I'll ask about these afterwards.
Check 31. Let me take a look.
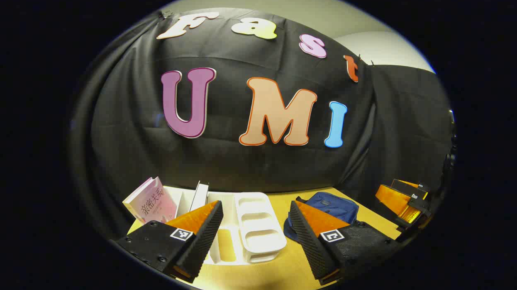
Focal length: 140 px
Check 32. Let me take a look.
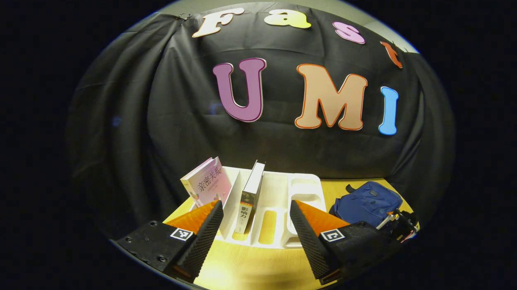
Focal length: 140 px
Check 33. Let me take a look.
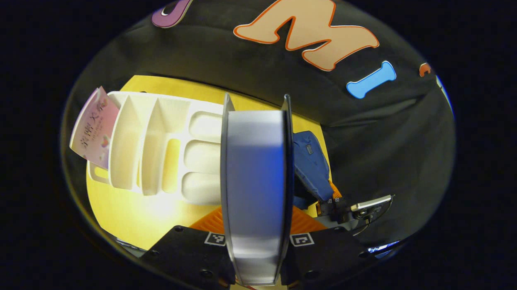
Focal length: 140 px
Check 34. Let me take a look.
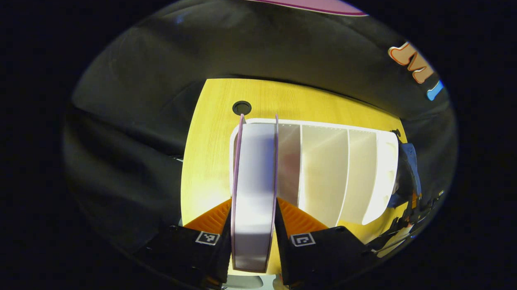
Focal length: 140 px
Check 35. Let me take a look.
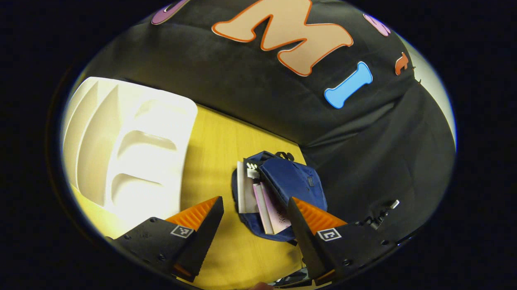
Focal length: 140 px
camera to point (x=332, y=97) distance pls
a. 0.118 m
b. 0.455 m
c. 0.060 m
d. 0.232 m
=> b. 0.455 m
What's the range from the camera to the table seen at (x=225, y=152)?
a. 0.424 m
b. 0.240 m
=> a. 0.424 m
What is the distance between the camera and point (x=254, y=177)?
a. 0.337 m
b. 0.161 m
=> a. 0.337 m
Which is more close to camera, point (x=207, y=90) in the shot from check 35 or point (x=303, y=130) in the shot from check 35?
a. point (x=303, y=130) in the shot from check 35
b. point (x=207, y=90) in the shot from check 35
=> b. point (x=207, y=90) in the shot from check 35
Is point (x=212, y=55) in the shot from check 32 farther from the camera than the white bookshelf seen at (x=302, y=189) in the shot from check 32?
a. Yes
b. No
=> a. Yes
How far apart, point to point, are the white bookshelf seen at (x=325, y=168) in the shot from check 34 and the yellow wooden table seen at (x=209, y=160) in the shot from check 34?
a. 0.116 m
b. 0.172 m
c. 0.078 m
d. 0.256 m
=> d. 0.256 m
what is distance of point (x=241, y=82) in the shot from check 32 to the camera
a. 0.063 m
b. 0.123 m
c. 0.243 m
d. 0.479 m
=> d. 0.479 m
